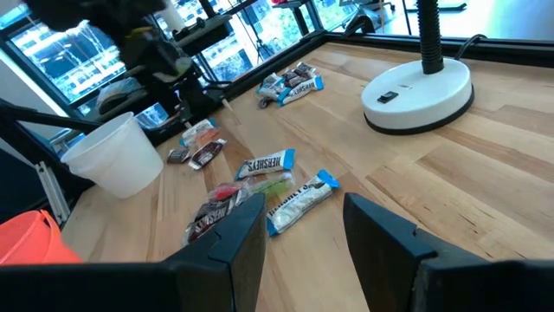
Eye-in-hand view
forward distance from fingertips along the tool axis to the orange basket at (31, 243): 13.0 cm
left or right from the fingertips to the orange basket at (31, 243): Left
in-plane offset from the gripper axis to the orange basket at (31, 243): 25.8 cm to the left, 12.0 cm down
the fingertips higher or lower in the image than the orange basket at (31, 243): Higher
